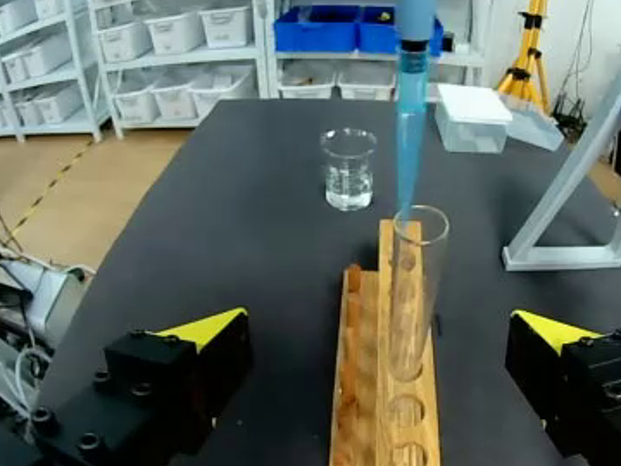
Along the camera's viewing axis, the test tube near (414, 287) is 14 centimetres out.
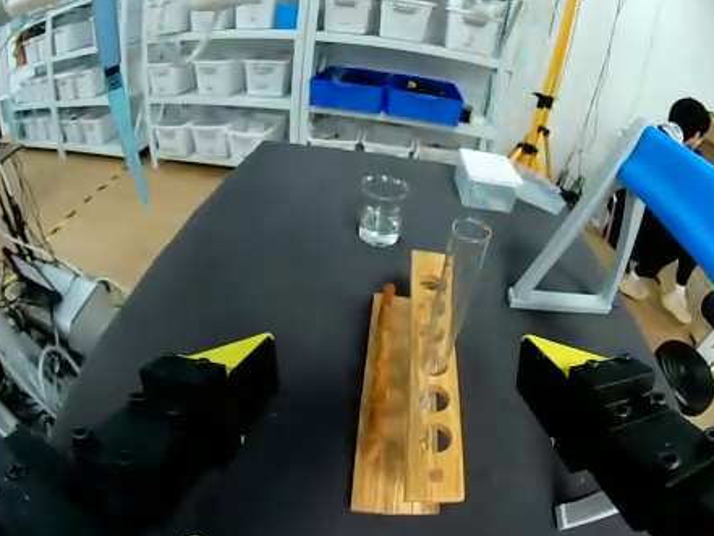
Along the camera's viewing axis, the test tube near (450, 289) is 18 centimetres out.
